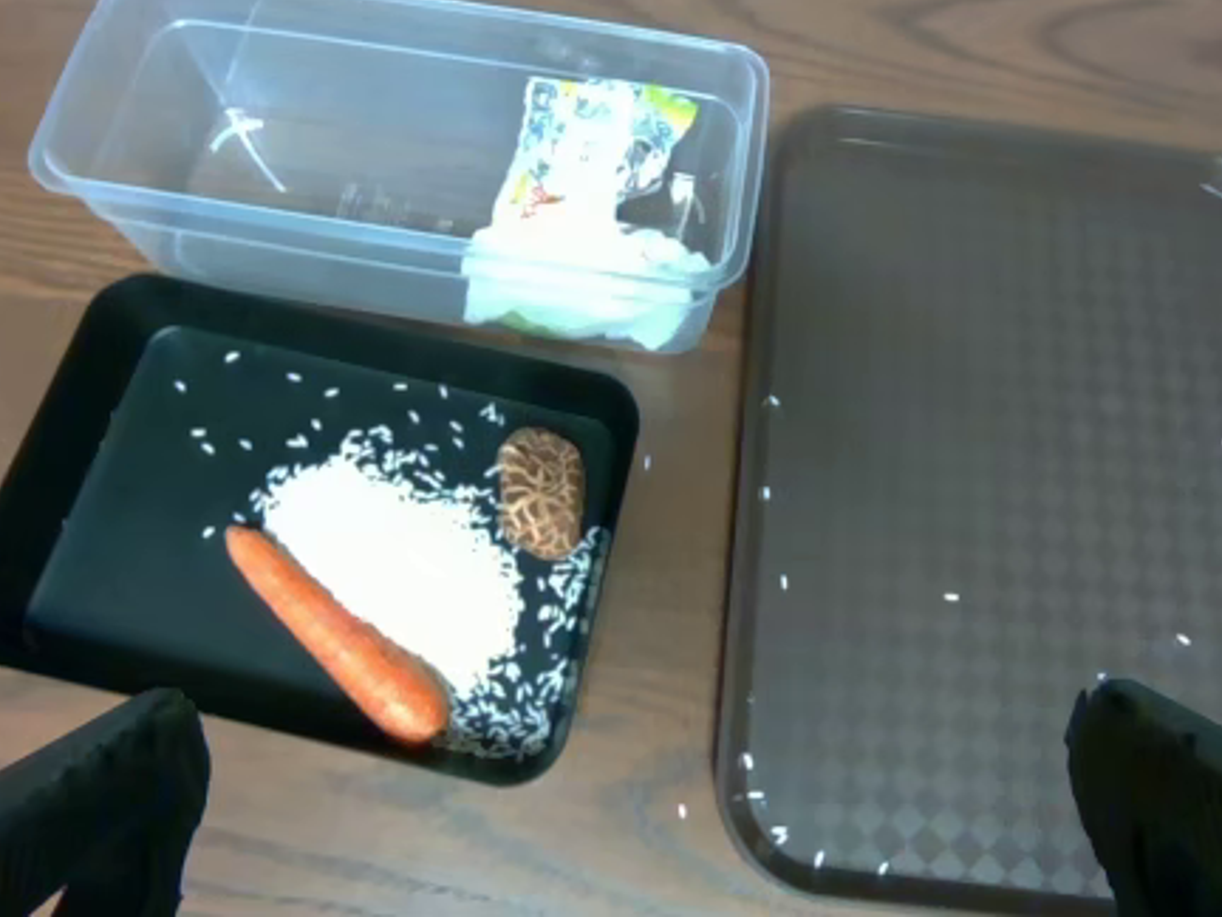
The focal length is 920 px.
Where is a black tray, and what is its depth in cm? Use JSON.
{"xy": [103, 601], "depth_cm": 42.0}
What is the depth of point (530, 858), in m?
0.393
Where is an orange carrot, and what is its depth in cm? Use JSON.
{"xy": [380, 672], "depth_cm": 39.1}
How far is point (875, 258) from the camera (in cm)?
50.5
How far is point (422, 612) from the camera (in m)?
0.424
